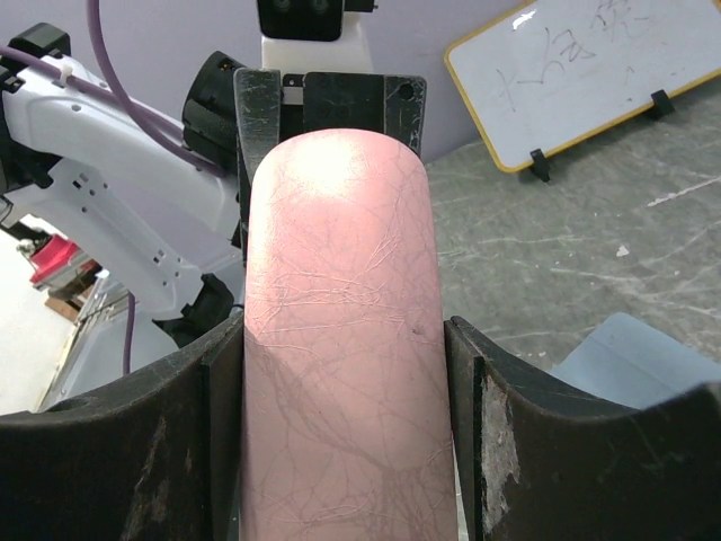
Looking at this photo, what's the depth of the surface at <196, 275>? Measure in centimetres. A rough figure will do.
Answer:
52 centimetres
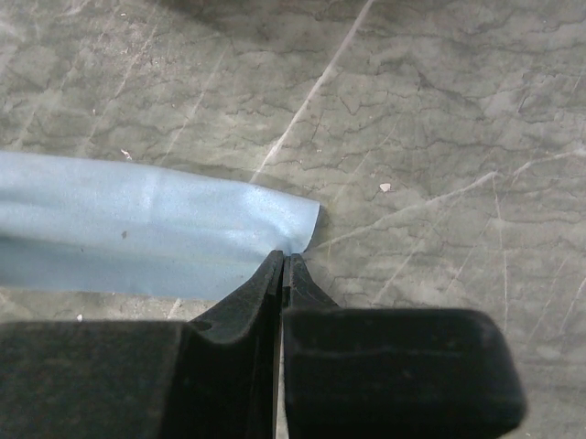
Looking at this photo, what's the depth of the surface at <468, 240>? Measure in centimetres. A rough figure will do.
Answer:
15 centimetres
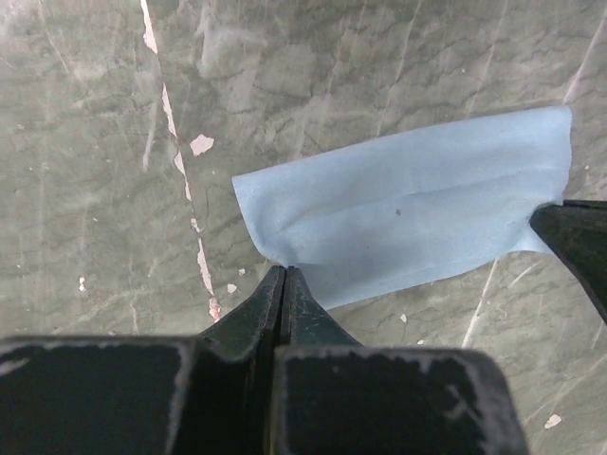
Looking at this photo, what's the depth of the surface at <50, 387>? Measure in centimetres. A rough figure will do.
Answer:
3 centimetres
